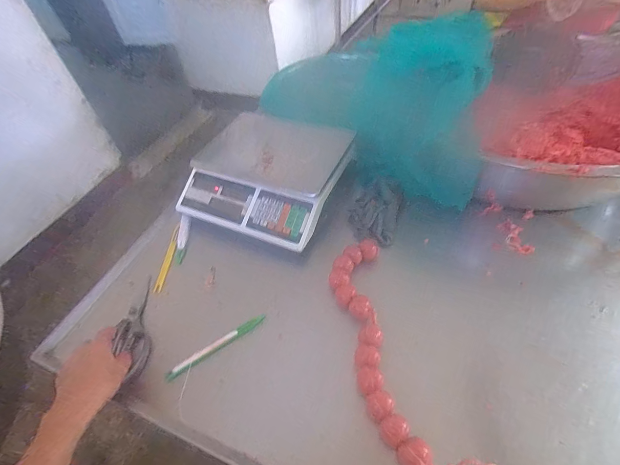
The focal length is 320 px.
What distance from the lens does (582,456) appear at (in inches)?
15.95

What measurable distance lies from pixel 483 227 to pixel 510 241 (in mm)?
54

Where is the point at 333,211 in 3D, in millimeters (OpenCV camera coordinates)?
(50, -46, 702)

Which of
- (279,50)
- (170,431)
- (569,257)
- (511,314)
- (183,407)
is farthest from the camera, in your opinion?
(279,50)

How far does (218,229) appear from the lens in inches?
25.91

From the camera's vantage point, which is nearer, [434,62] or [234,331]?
[234,331]

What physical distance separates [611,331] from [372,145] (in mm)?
520

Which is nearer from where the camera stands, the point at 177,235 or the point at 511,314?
the point at 511,314

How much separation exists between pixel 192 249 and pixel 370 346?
401mm

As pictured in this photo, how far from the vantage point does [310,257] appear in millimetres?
644

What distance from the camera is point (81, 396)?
1.305 feet

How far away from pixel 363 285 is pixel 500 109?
0.470m

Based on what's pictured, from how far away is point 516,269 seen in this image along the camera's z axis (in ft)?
1.861

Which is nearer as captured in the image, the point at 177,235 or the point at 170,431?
the point at 170,431

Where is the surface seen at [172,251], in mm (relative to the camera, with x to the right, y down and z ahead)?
(-284, 40, 660)

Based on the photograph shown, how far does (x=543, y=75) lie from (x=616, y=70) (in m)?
0.165

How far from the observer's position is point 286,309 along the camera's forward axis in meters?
0.575

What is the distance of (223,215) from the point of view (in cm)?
67.0

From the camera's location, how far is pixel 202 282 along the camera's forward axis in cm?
61.3

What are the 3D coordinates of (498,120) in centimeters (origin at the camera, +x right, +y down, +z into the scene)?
(37.9, -22.5, 64.3)

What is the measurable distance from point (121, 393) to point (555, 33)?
4.026 ft

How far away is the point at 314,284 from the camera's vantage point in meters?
0.612

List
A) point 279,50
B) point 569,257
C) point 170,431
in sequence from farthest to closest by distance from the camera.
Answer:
point 279,50 → point 569,257 → point 170,431
